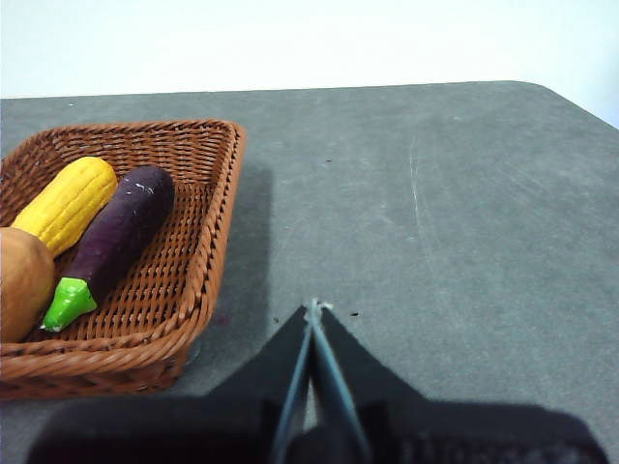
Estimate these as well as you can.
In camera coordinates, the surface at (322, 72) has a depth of 0.701m.
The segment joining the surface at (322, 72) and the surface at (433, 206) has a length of 0.387m.
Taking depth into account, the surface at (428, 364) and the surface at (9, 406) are 0.238m apart.
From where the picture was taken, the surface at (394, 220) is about 0.389m away.
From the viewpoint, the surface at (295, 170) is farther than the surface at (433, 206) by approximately 0.065m.
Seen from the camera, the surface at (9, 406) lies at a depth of 0.240m.
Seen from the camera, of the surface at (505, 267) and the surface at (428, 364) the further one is the surface at (505, 267).
